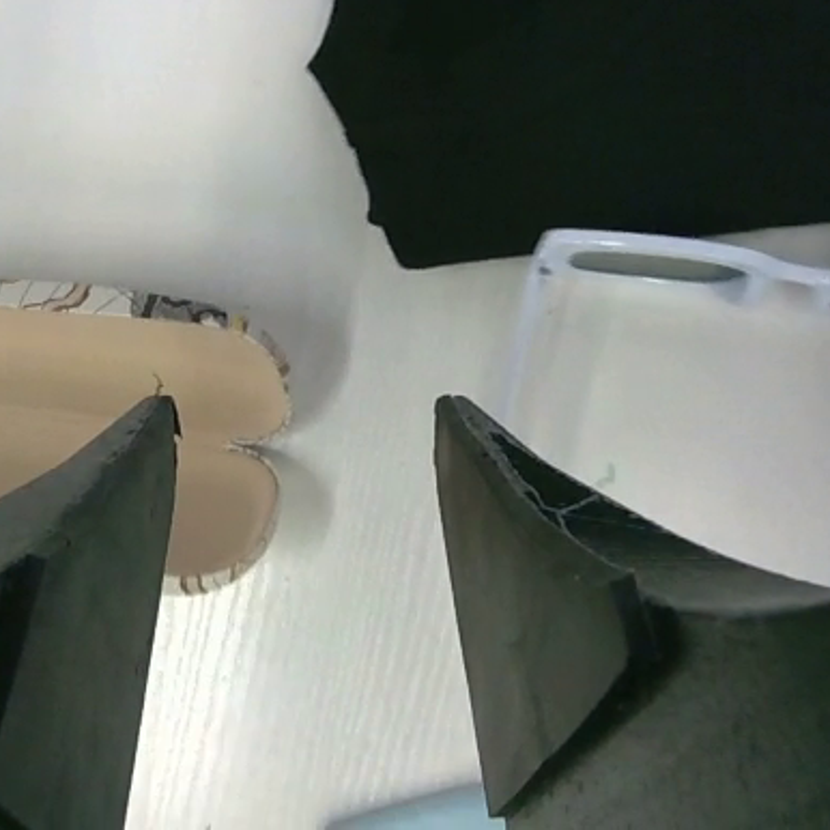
What's the lateral misalignment of the black cloth located at (661,11) relative to the jaws? Answer in centimetres. Answer in a sentence.
=> The left/right gap between the gripper fingers and the black cloth located at (661,11) measures 11.0 cm to the right.
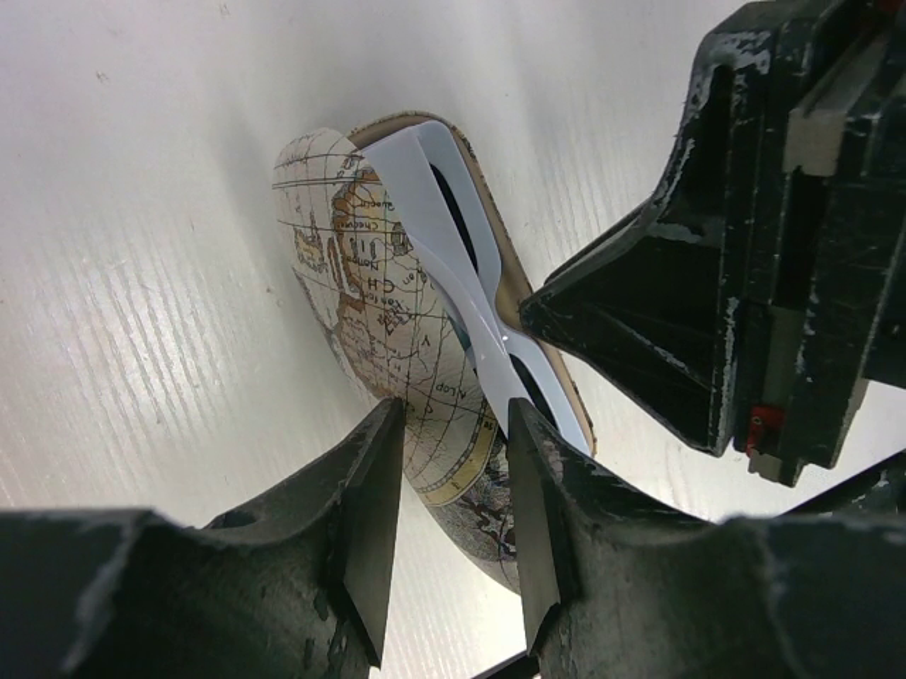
What's the lateral misalignment of the open map-printed case located at (361,283) relative to the jaws? Answer in centimetres. Answer in a sentence.
=> The left/right gap between the gripper fingers and the open map-printed case located at (361,283) measures 2.1 cm to the left.
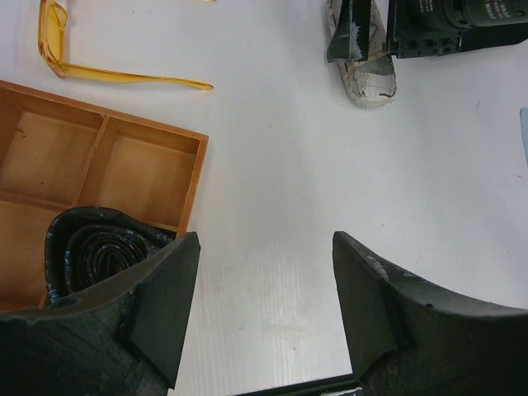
What's the lateral misalignment of the tray located at (147,169) relative to the jaws? Answer in centimetres. Answer in a sentence.
=> The left/right gap between the gripper fingers and the tray located at (147,169) measures 11.5 cm to the left.
